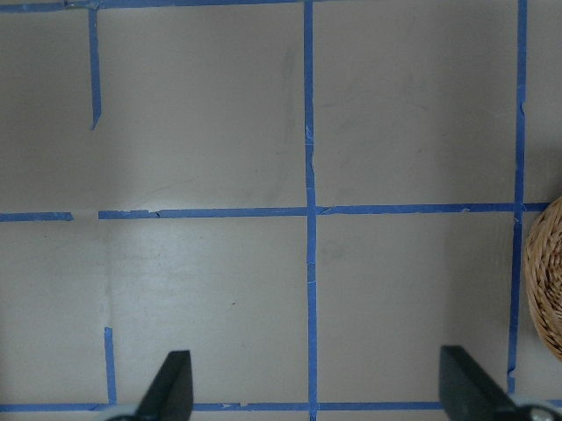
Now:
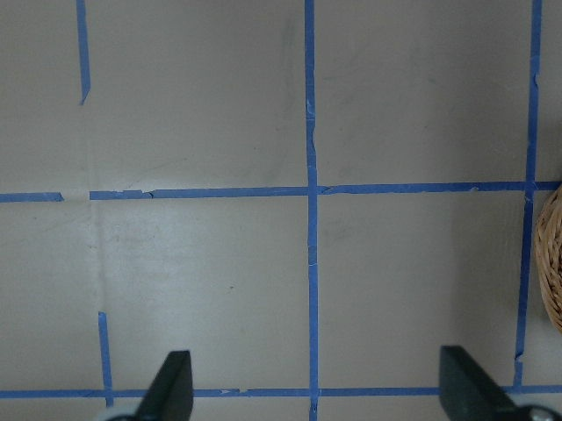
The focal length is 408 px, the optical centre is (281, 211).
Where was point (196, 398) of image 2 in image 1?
[197, 412]
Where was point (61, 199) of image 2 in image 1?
[71, 218]
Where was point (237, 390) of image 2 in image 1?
[238, 404]
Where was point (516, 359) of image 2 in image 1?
[509, 374]
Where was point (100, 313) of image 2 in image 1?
[106, 328]
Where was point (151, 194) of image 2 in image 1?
[157, 214]
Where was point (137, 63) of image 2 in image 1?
[146, 90]
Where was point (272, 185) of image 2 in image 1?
[273, 206]
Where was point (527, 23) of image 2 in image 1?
[513, 54]
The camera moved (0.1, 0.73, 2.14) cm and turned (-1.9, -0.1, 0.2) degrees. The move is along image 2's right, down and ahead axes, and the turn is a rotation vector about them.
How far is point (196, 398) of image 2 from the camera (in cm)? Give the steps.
Same point in image 1: (197, 412)
Lens distortion: small
Without the rotation = (197, 412) rotated by (1.9, 0.1, -0.2) degrees = (200, 396)
Shift in x = 200 - 196 = 4 px, too small to triangulate
Depth by eye ≈ 49.3 cm
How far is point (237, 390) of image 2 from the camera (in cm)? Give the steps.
Same point in image 1: (238, 404)
Lens distortion: small
Without the rotation = (238, 404) rotated by (1.9, 0.1, -0.2) degrees = (240, 388)
Shift in x = 240 - 237 = 3 px, too small to triangulate
Depth by eye ≈ 49.1 cm
